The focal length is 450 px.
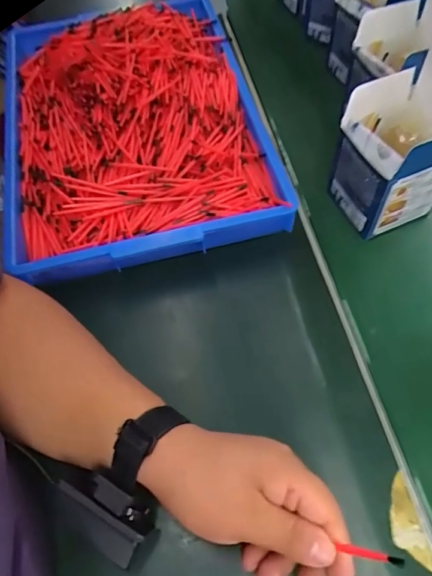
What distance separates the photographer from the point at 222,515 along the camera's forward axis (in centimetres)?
28.1

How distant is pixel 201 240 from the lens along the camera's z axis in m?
0.43

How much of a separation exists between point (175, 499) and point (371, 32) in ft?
1.71

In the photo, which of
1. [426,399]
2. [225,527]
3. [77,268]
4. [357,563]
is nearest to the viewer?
[225,527]

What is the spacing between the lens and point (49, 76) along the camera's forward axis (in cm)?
56.4

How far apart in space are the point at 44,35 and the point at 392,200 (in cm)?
50.7

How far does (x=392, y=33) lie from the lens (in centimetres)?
50.5

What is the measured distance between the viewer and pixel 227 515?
28.1 centimetres

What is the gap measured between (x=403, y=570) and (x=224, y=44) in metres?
0.55

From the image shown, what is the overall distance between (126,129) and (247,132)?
0.447 ft

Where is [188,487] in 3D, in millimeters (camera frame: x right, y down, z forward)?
(-18, 127, 290)

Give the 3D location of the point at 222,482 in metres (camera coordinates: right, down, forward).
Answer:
(0.004, 0.122, 0.286)

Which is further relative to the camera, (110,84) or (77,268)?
(110,84)

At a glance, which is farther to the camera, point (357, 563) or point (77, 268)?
point (77, 268)

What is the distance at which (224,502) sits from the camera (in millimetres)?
282

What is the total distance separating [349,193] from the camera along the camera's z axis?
0.48 m

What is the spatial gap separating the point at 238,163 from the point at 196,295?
0.499 ft

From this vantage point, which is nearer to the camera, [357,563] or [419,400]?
[357,563]

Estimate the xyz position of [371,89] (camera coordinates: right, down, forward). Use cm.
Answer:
(14.5, -18.5, 41.7)

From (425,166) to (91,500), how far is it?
386mm

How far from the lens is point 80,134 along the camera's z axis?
1.621 feet

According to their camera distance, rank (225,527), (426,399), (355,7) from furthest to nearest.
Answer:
(355,7)
(426,399)
(225,527)

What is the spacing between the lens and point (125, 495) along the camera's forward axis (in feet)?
0.97
